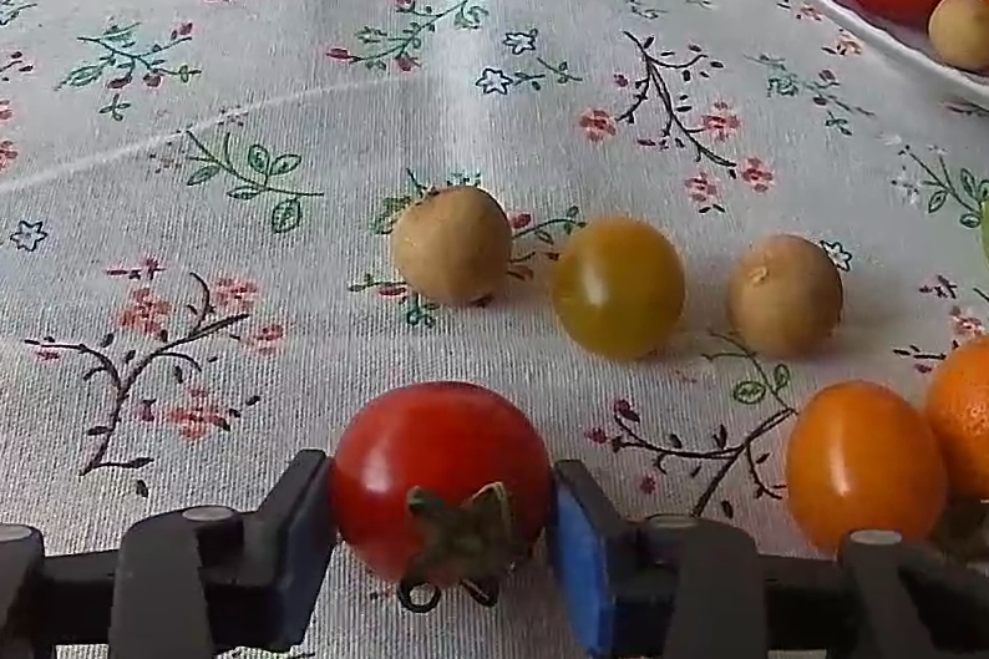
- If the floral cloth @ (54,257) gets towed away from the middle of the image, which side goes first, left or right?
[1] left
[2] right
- 1
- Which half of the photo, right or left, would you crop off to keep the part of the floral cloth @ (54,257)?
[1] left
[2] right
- 2
